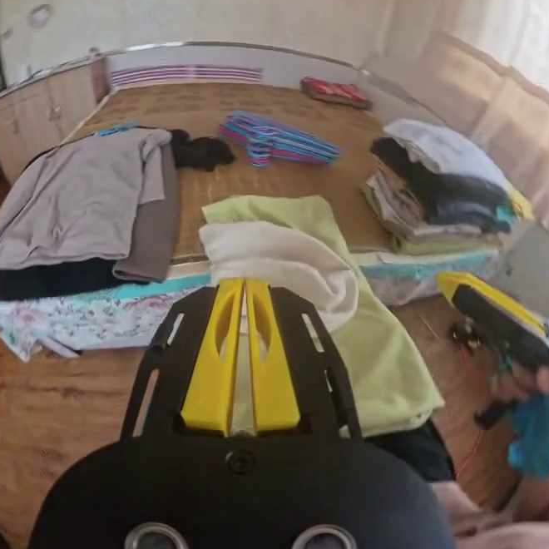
How far away from the viewer does the point at (285, 159) sit? I need it in centimeters. No need to be exact. Return JSON. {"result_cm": 87}
Assess if the point at (456, 339) is at a larger distance from the camera than the point at (352, 213). Return JSON. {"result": true}
Compare the depth of the point at (397, 330) and the point at (102, 309); which is closer to the camera? Return JSON. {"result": "point at (397, 330)"}
Distance from camera to the point at (101, 323): does it exceed 40 cm? Return JSON. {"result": true}
what is distance of the point at (227, 249) to the camera
I need it in centimeters. No need to be exact. Return JSON. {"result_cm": 46}
